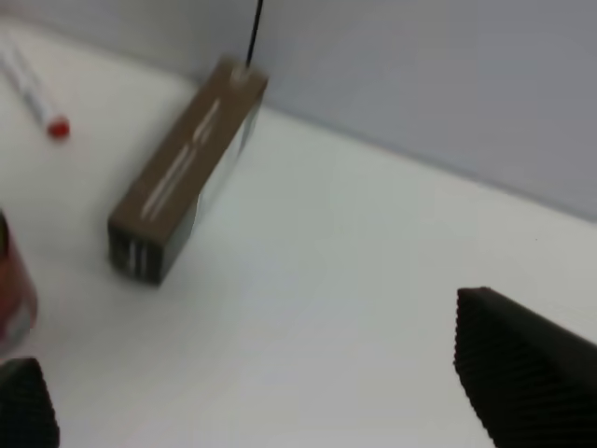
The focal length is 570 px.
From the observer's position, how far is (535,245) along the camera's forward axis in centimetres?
50.5

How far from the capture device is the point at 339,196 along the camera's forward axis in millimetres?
465

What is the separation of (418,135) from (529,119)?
0.088m

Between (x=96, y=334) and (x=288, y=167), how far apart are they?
0.650 ft

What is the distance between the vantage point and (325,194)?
0.462 m

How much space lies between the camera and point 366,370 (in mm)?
393

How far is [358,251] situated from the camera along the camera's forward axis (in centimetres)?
44.3

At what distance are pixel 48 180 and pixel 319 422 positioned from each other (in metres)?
0.243

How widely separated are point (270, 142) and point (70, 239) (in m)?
0.177

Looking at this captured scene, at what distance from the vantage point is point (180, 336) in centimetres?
36.4

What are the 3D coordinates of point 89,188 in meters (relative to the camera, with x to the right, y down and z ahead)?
(-0.147, -0.025, 0.399)

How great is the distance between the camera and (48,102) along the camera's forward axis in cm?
41.8

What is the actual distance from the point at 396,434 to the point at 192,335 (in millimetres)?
148

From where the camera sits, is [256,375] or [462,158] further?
[462,158]

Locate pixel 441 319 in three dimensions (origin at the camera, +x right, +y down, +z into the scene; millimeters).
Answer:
(107, 72, 433)

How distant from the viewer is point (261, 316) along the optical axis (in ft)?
1.276

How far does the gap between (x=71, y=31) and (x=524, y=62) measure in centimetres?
35.1

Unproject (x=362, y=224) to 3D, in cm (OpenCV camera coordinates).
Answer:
(5.0, 0.0, 45.8)

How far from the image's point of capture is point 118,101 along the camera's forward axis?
1.460 ft

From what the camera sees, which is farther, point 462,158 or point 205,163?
point 462,158
